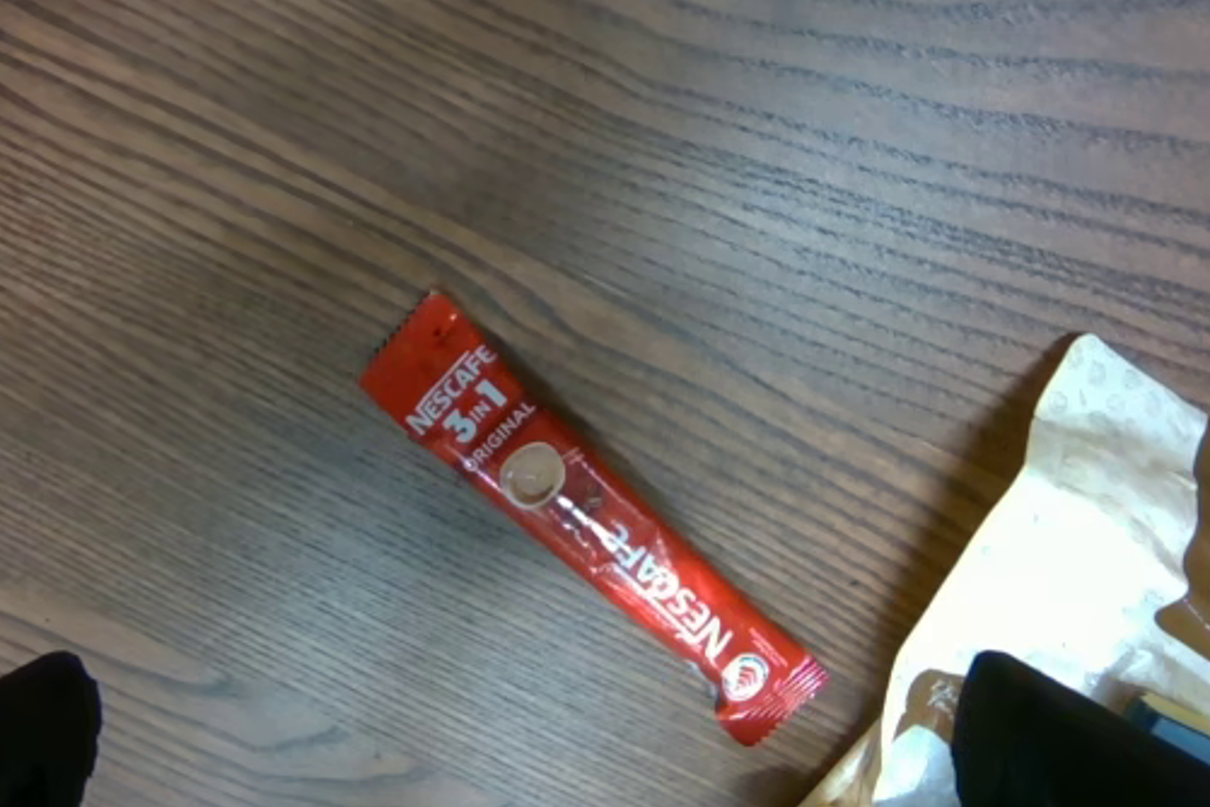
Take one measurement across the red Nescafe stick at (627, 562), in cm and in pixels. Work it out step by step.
Real size ≈ 15.4 cm
Edge pixels: (396, 334), (783, 716)
Apparent size = √((783 - 396)² + (716 - 334)²) = 544 px
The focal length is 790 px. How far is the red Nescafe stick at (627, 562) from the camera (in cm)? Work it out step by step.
Distance from the camera = focal length · real size / apparent size = 790 · 15.4 / 544 = 22.4 cm
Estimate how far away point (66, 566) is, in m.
0.245
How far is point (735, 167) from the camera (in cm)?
19.5
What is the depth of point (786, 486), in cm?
21.6
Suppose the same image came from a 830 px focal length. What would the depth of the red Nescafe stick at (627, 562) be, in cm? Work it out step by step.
Distance from the camera = focal length · real size / apparent size = 830 · 15.4 / 544 = 23.5 cm
